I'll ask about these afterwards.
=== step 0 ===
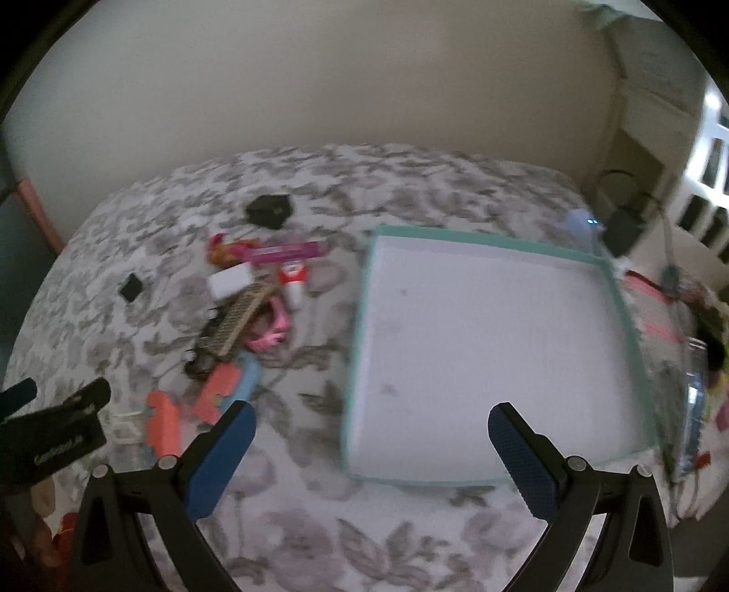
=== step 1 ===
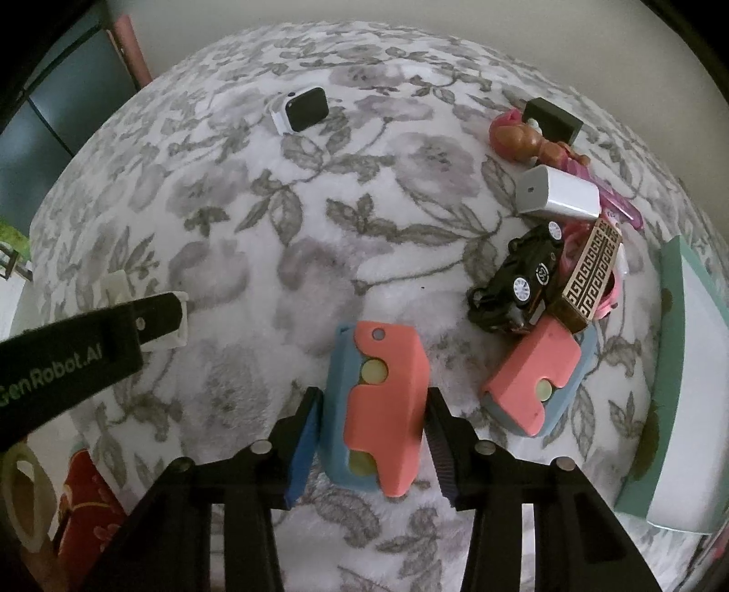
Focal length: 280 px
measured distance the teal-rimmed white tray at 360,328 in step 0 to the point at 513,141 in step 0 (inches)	20
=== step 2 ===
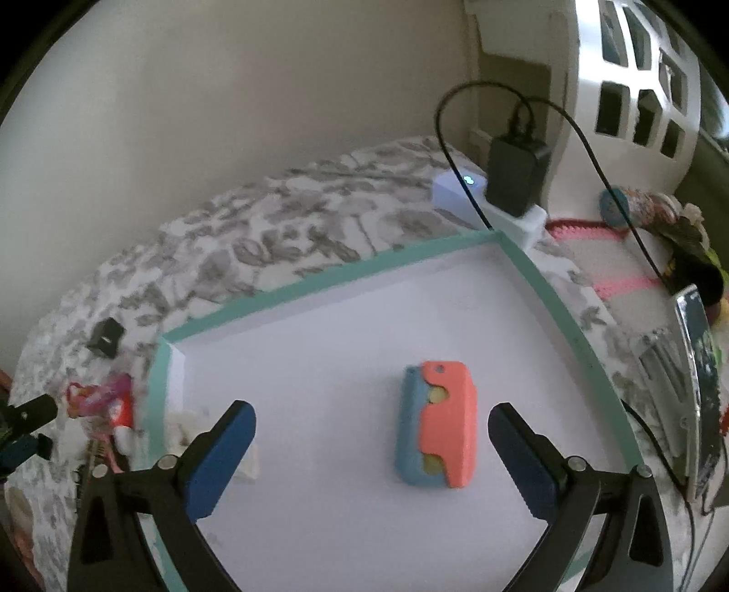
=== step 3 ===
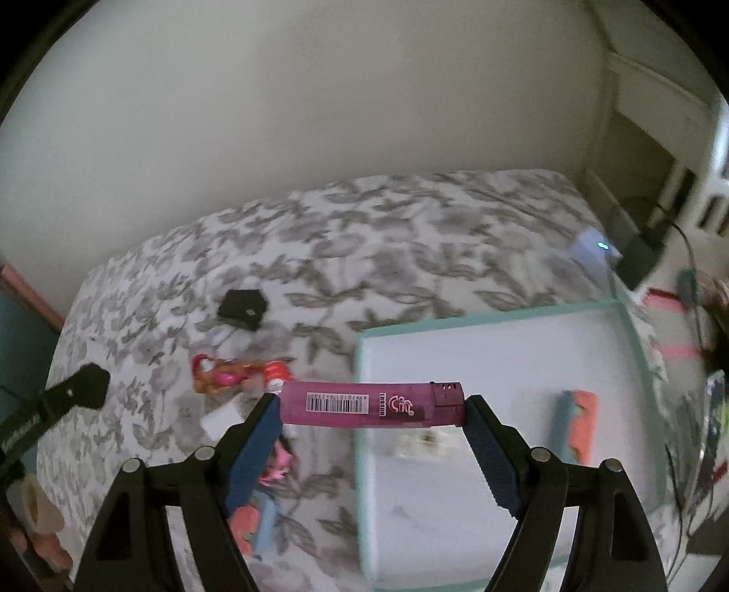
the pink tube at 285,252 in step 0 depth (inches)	11
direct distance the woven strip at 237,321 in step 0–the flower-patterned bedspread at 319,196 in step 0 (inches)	9
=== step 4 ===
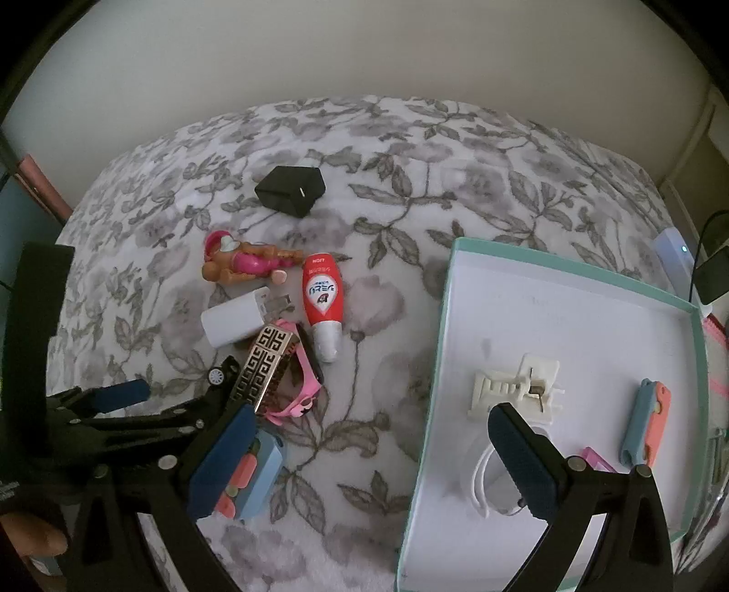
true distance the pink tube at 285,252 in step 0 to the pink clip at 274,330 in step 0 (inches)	3
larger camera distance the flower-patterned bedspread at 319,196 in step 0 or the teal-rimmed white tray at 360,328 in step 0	flower-patterned bedspread
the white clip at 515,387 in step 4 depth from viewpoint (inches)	5
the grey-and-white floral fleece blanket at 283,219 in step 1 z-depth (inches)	6
